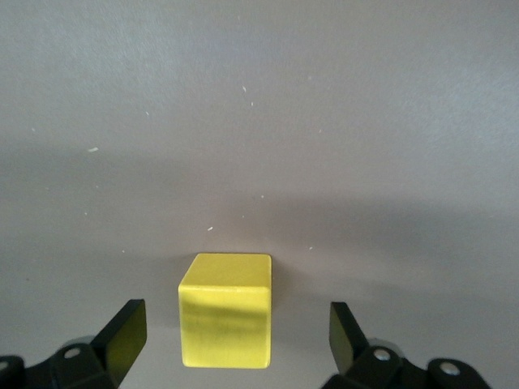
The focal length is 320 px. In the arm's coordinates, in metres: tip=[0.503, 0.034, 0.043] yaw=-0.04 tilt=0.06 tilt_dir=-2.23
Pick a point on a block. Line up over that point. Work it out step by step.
Block: pixel (225, 309)
Going straight down, the gripper lands at: (241, 307)
Error right in the picture ≈ -0.009 m
Error up in the picture ≈ 0.000 m
Picture right, in the arm's axes = (cos(yaw), sin(yaw)) = (cos(-0.04), sin(-0.04)) = (0.999, -0.040)
Picture up, in the arm's axes = (-sin(yaw), cos(yaw)) = (0.040, 0.999)
Move = error right · picture right + error up · picture up = -0.009 · (0.999, -0.040) + 0.000 · (0.040, 0.999) = (-0.009, 0.000) m
Target = tip + move = (0.503, 0.034) + (-0.009, 0.000) = (0.494, 0.034) m
Length of the move = √((-0.009)² + 0.000²) = 0.009 m
Lined up before moving (within 0.02 m)? 0.009 < 0.02, so yes
